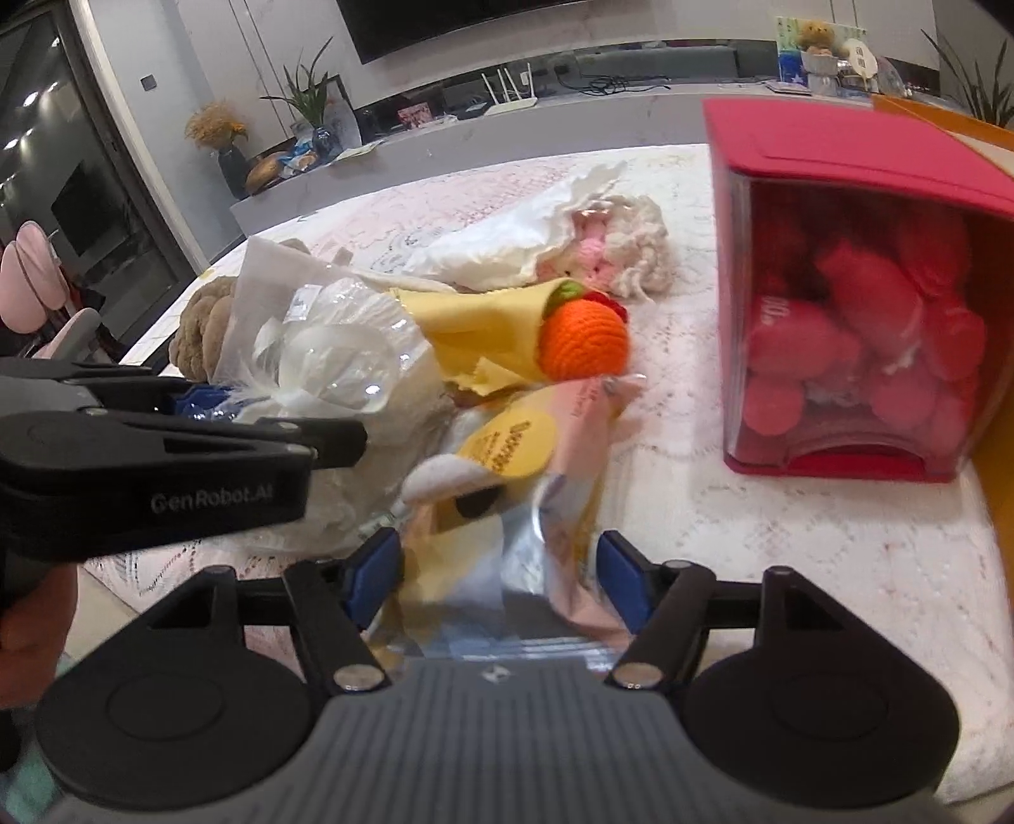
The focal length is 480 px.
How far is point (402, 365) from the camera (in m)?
0.16
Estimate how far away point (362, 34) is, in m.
1.34
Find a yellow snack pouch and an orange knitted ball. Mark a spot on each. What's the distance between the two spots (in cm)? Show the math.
Yellow snack pouch: pixel (507, 482), depth: about 12.7 cm
Orange knitted ball: pixel (587, 346), depth: about 18.1 cm
Difference across the image: about 5.6 cm
Depth difference = 18.1 - 12.7 = 5.4 cm
Straight-line distance = sqrt(difference across the image^2 + depth difference^2) = sqrt(5.6^2 + 5.4^2) = 7.8 cm
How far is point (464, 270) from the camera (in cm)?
25.9
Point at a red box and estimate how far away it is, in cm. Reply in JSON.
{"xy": [843, 165], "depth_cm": 8.2}
